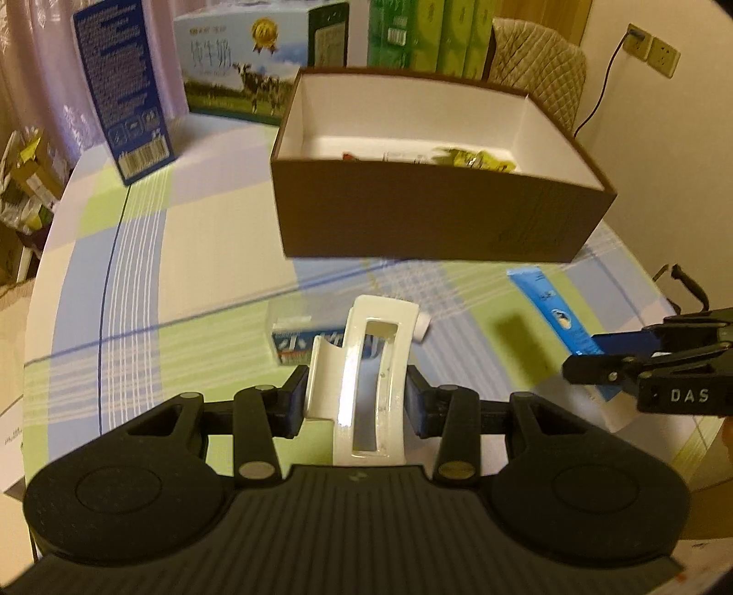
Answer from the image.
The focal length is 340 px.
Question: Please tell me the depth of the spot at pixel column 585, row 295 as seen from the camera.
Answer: About 34.1 centimetres.

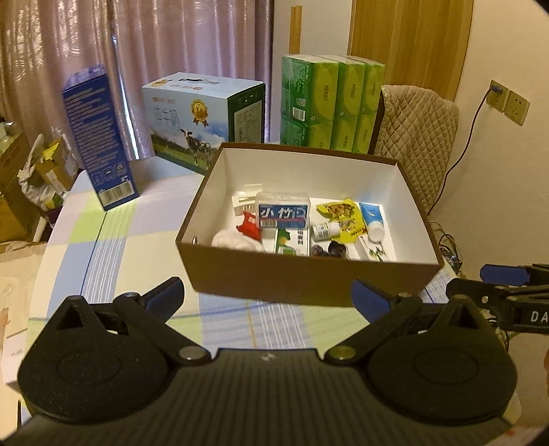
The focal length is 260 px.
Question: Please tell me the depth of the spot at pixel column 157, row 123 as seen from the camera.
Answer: About 55.3 centimetres.

